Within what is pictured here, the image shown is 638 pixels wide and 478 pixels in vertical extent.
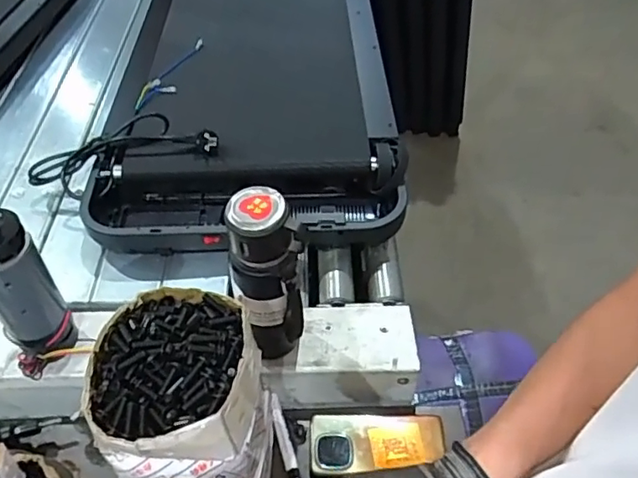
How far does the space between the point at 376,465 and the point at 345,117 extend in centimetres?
83.9

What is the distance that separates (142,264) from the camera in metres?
0.818

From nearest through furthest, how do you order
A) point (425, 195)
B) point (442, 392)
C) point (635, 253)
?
point (442, 392)
point (635, 253)
point (425, 195)

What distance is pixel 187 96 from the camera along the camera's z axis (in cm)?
127.3

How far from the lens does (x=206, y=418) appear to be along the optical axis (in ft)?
1.551

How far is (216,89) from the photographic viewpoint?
124.6 centimetres

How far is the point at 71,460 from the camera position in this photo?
2.272ft

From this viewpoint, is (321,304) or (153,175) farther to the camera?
(153,175)

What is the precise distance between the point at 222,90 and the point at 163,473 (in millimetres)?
901

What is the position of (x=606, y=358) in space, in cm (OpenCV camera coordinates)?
(20.5, 8.5, 42.2)

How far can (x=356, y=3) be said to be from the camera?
126.3 cm

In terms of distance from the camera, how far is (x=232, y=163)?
877 millimetres

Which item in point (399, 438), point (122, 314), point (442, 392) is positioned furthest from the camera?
point (442, 392)

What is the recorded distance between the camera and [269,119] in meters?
1.334

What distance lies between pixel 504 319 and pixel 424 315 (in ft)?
0.747

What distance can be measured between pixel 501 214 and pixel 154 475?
1587 millimetres

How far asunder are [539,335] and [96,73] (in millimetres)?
1333

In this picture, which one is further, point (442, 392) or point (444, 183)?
point (444, 183)

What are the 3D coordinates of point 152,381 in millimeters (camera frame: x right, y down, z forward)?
(-148, 127, 504)

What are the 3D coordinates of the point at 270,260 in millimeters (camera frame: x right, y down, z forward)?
(-50, 22, 594)

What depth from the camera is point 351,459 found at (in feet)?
2.264

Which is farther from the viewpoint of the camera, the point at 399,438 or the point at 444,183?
the point at 444,183

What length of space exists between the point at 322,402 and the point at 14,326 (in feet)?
1.309
